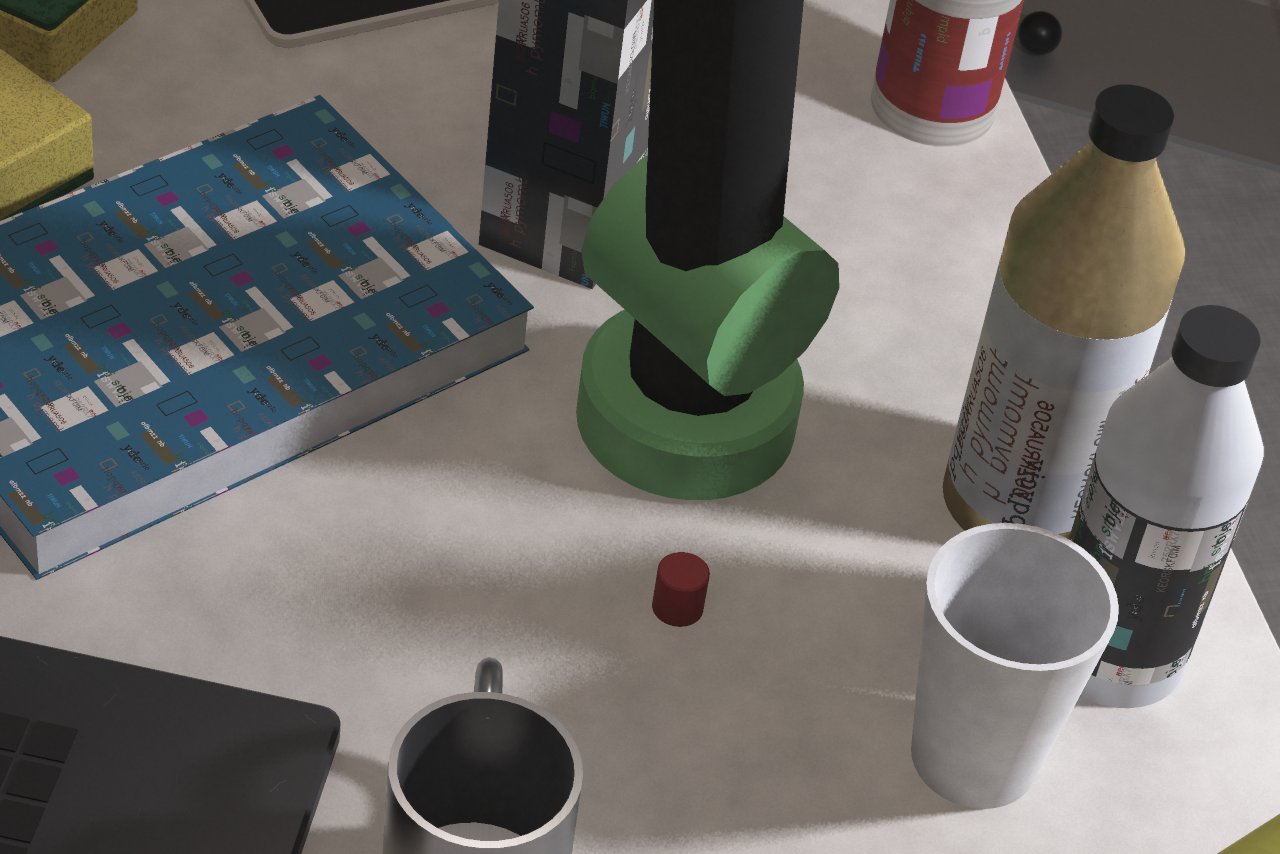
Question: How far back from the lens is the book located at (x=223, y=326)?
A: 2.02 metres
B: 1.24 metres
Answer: B

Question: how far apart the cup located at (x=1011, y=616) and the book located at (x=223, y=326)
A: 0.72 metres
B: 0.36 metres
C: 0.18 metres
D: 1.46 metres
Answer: B

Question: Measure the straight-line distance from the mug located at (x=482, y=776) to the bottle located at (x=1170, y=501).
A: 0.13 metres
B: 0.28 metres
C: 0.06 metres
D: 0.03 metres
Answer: B

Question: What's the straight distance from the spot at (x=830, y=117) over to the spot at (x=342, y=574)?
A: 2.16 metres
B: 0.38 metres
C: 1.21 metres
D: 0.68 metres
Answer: B

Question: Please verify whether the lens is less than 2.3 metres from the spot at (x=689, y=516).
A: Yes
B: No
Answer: A

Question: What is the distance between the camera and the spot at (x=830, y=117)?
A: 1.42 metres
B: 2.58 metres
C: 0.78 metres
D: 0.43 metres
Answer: A

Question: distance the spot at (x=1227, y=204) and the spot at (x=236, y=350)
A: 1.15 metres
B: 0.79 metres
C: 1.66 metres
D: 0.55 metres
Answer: C

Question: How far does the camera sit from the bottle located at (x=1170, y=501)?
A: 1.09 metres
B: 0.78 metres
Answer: A

